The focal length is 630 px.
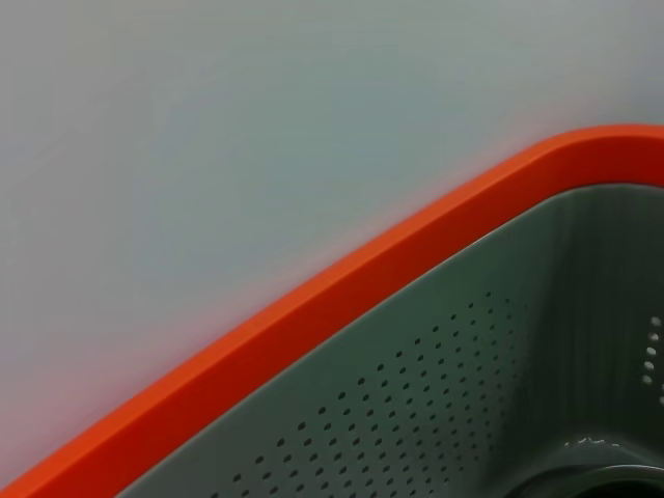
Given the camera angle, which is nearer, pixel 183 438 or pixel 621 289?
pixel 183 438

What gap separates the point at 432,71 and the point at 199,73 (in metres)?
0.084

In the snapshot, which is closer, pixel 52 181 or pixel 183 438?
pixel 52 181

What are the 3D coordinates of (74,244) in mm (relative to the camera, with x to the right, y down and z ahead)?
(-69, -2, 174)

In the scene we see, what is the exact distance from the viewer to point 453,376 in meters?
0.287

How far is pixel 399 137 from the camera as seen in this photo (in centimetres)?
22.0

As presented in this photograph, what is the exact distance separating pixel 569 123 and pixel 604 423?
174 mm

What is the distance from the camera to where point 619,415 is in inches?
13.32

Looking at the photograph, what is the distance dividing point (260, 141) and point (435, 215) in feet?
0.267

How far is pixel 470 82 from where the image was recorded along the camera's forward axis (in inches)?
8.95

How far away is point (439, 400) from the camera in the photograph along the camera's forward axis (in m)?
0.288

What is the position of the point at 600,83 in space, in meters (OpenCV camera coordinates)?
(0.117, -0.072, 0.271)

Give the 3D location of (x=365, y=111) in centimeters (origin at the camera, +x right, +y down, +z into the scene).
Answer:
(1.3, -4.6, 20.6)

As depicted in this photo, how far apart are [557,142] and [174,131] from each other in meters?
0.162

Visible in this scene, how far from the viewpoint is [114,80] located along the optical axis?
6.33 inches

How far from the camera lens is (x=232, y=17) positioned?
167 millimetres

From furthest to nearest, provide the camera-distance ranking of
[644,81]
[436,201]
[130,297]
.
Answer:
[644,81], [436,201], [130,297]

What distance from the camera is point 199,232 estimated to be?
0.193m

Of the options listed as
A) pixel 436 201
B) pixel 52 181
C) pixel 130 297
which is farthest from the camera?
pixel 436 201

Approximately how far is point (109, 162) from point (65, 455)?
9.3 cm

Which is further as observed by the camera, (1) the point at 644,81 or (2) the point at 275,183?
(1) the point at 644,81

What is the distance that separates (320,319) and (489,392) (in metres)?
0.125

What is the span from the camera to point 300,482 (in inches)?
10.03
